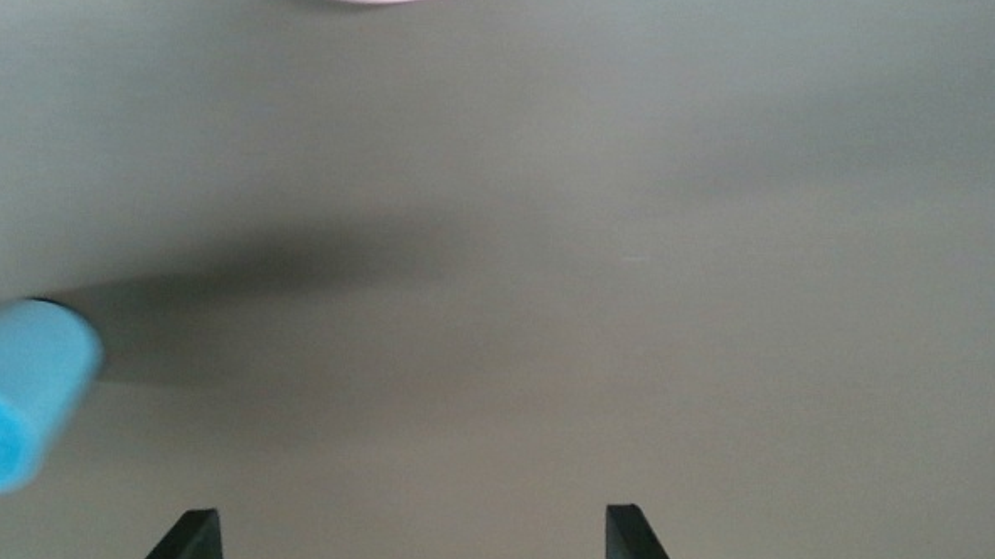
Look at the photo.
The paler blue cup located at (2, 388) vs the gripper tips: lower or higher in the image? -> higher
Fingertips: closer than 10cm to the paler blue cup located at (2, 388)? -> no
